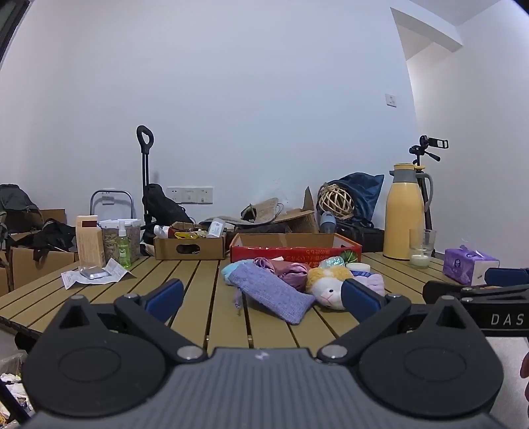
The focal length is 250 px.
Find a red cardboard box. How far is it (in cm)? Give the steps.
Position in the image: (309, 249)
Edges: (230, 249), (361, 250)
Size in pixels = √((361 − 230)² + (250 − 249)²) = 131 px
True size ≈ 32.4 cm
Distance from the camera = focal length × true size ÷ size in pixels = 250 × 32.4 ÷ 131 = 61.8 cm
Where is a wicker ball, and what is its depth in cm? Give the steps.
Position in the image: (335, 200)
Edges: (319, 192), (353, 209)
Size in pixels = √((353 − 319)² + (209 − 192)²) = 38 px
True size ≈ 20.2 cm
Distance from the camera = focal length × true size ÷ size in pixels = 250 × 20.2 ÷ 38 = 132.9 cm
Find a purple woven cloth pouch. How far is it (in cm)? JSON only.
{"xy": [261, 285], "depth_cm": 38.8}
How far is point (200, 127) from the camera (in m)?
1.266
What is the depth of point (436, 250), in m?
2.124
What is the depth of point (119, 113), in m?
1.187
